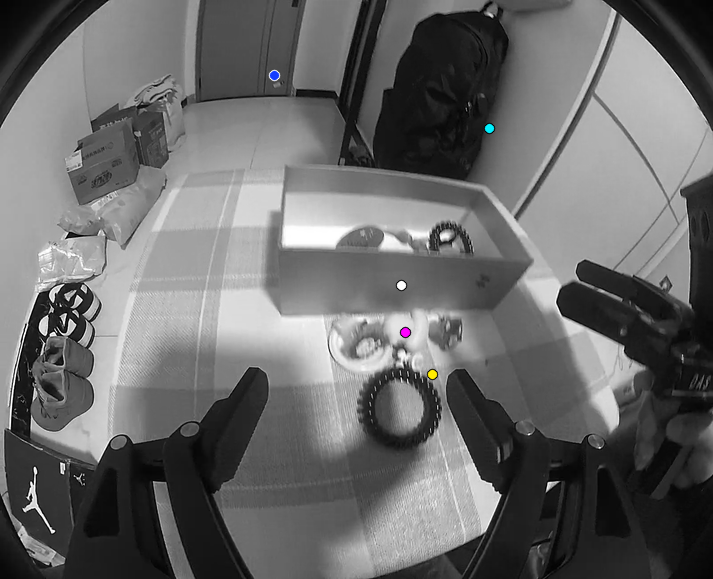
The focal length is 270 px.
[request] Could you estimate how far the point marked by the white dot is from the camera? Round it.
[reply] 17 cm.
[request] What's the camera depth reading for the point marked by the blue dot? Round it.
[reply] 160 cm.
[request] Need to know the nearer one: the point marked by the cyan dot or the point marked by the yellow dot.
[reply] The point marked by the yellow dot.
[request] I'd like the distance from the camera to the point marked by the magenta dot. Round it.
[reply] 17 cm.
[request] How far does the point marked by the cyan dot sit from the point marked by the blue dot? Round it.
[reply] 215 cm.
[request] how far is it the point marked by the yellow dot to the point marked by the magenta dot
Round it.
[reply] 4 cm.
